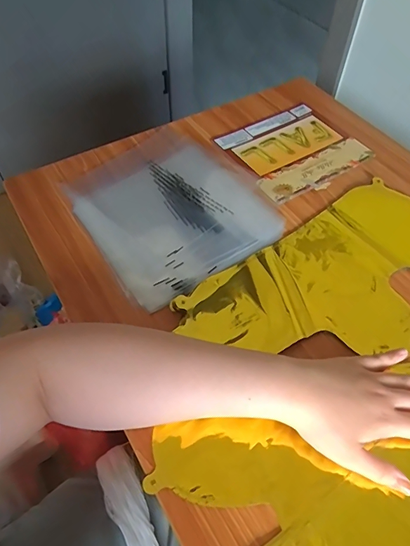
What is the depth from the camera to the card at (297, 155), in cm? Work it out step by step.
Opposite edges: (214, 139), (371, 155)
True span parallel to the image plane ≈ 24.2 cm
Span in the image = √((371 − 214)² + (155 − 139)²) = 158 px
Focal length ≈ 410 px
Depth = focal length × true span ÷ span in the image = 410 × 24.2 ÷ 158 = 62.8 cm
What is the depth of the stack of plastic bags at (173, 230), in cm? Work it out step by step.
Opposite edges: (102, 256), (243, 171)
True span parallel to the image plane ≈ 21.9 cm
Span in the image = √((243 − 102)² + (256 − 171)²) = 165 px
Depth = focal length × true span ÷ span in the image = 410 × 21.9 ÷ 165 = 54.4 cm
